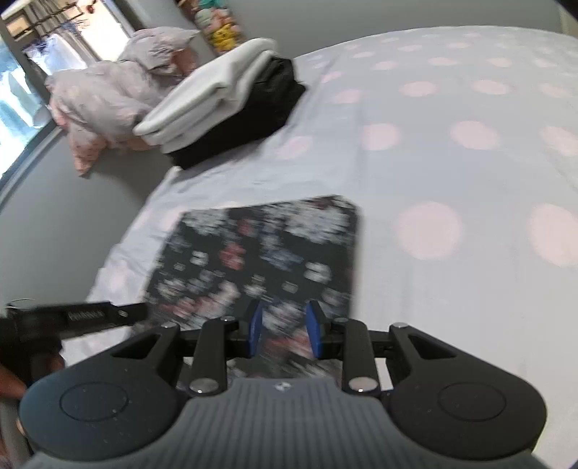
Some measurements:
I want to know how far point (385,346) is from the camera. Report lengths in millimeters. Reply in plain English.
Point (385,346) sits about 87 mm away.
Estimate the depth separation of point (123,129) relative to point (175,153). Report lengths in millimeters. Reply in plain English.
Something like 355 mm.
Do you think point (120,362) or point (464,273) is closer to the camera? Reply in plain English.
Going with point (120,362).
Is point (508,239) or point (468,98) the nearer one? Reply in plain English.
Point (508,239) is in front.
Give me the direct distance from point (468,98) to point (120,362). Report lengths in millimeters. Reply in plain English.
About 545 mm apart.
